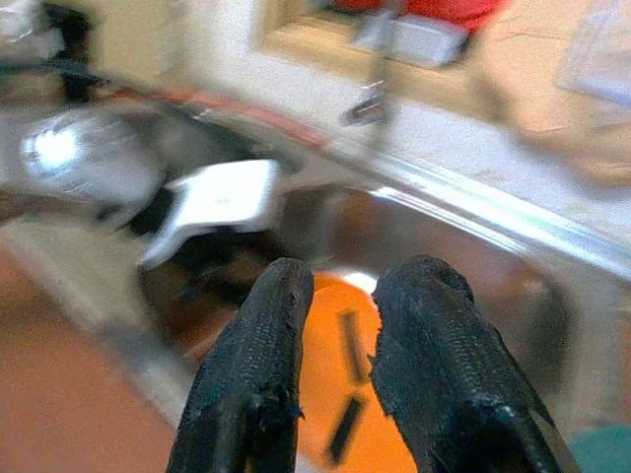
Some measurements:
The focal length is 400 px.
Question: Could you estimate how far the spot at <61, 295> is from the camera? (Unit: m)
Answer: About 0.29 m from the camera.

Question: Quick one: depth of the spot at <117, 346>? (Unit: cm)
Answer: I'd estimate 26 cm.

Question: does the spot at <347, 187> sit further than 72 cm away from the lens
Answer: No.

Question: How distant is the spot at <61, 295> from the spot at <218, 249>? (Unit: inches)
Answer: It comes to 5 in.

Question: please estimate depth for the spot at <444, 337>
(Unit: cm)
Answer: 7 cm from the camera.

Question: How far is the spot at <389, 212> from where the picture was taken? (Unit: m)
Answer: Approximately 0.54 m.

